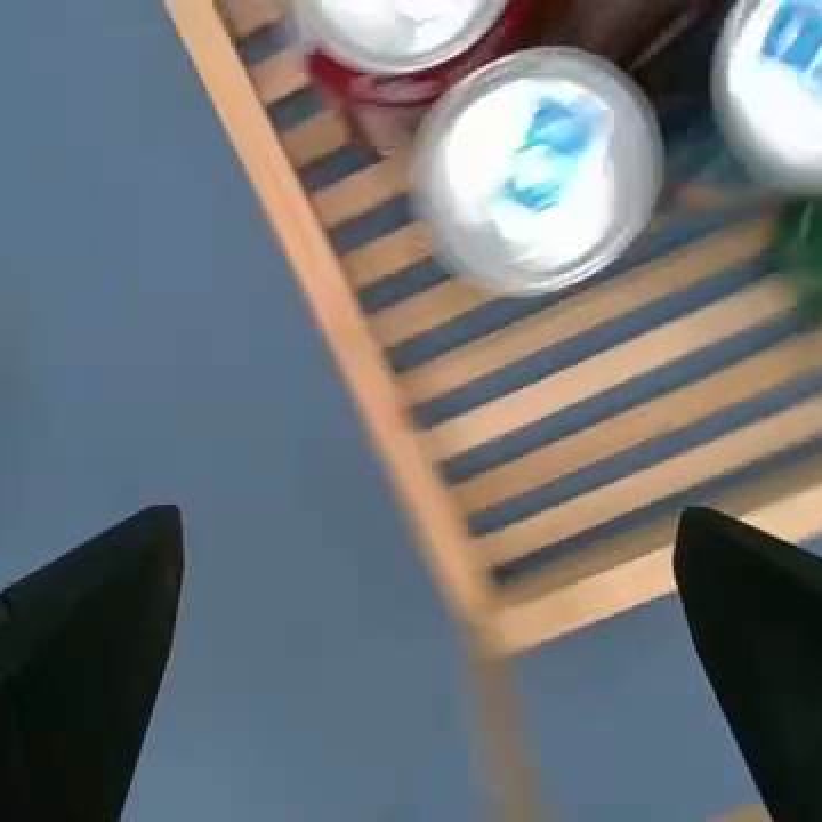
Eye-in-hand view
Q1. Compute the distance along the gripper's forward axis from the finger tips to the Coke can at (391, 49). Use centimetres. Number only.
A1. 9.4

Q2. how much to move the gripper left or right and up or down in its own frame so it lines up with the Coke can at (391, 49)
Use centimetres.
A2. left: 0.4, up: 7.5

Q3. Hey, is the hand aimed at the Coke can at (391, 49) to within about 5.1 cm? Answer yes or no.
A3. No.

